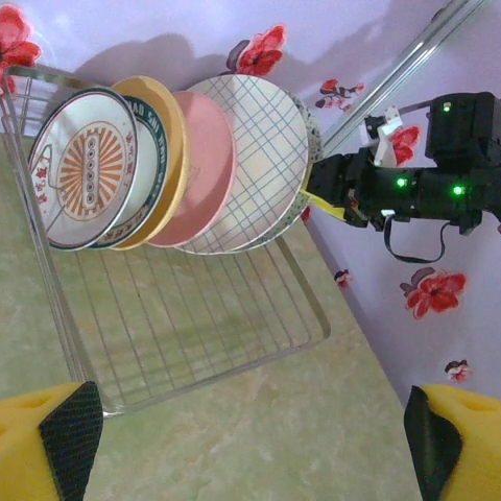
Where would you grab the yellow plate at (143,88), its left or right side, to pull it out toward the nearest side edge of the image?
left

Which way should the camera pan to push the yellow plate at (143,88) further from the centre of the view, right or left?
right

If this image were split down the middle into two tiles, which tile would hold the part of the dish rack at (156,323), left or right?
left

